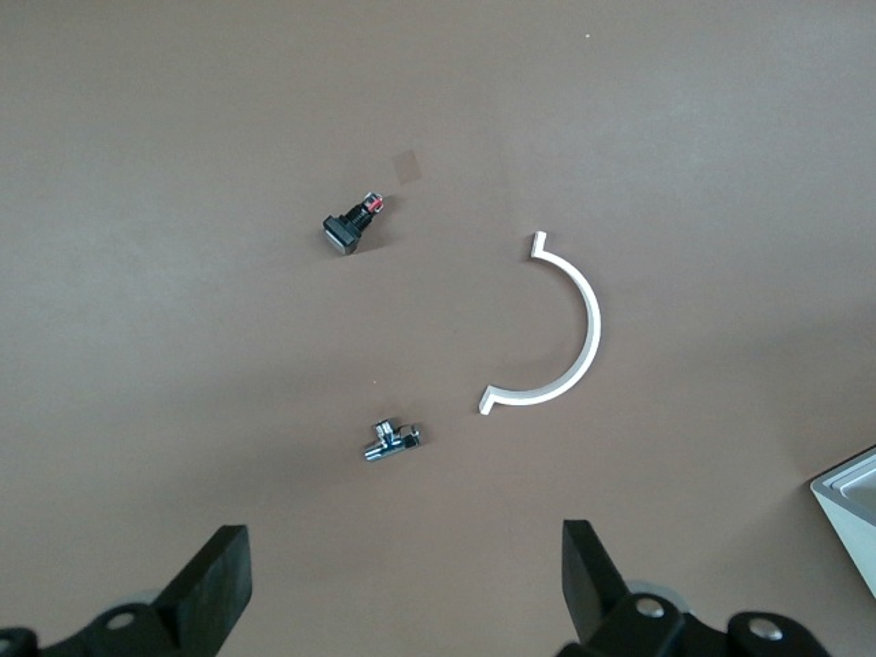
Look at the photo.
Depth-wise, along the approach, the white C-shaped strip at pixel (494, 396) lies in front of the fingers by 15.2 in.
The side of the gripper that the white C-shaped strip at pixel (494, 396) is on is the right.
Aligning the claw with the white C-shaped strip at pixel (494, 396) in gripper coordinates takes 2.5 in right and 1.4 in down.
